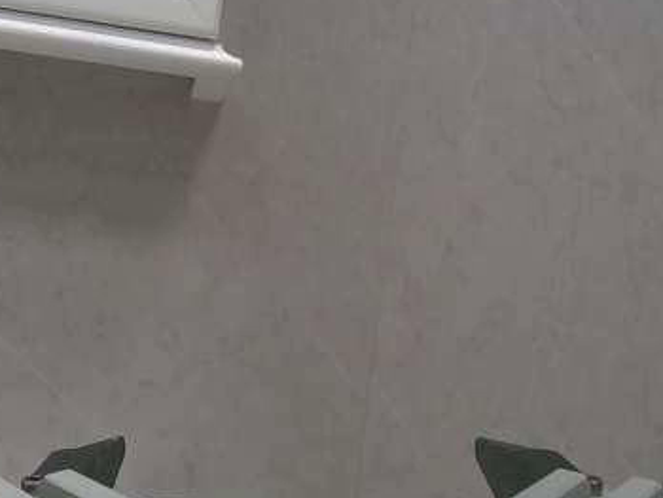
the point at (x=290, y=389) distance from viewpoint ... 0.653 meters
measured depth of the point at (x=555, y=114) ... 0.703 meters
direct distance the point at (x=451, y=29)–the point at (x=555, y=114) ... 0.125 meters
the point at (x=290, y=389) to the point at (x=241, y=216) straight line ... 0.159 meters
